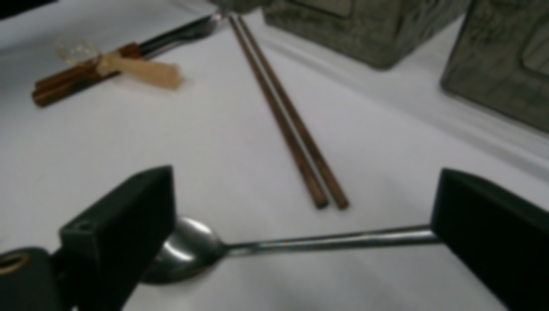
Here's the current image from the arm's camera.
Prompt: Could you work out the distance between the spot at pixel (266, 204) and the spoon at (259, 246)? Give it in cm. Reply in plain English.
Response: approx 2.4 cm

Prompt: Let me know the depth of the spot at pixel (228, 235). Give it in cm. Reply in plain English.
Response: Estimated at 14.5 cm.

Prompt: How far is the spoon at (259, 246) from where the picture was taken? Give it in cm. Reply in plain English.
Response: It's roughly 13.8 cm from the lens.

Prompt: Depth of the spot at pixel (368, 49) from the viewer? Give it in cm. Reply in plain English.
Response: Roughly 21.1 cm from the viewpoint.

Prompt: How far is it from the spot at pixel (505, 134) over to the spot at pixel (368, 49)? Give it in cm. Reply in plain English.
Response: The distance is about 10.5 cm.

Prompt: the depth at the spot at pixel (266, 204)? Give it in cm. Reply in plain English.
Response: 15.3 cm from the camera.

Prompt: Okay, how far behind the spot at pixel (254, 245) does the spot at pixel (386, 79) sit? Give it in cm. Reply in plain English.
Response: Roughly 6.8 cm farther from the camera.

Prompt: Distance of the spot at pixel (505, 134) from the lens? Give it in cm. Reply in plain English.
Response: Depth: 16.0 cm.

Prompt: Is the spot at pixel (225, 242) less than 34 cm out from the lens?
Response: yep

